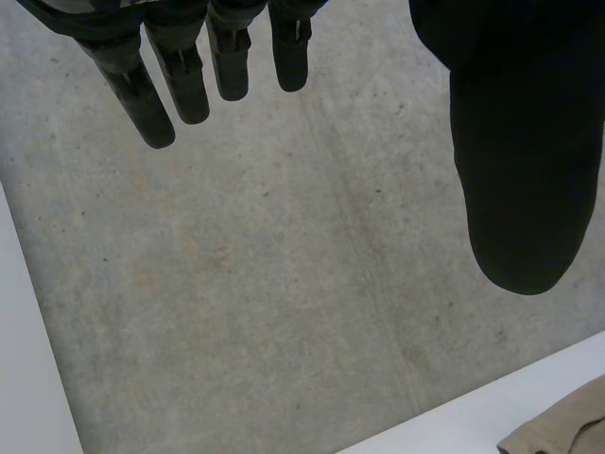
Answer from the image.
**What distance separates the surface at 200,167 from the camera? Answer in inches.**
27.6 inches

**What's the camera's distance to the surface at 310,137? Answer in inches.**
28.8 inches

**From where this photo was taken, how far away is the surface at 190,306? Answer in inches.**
26.5 inches

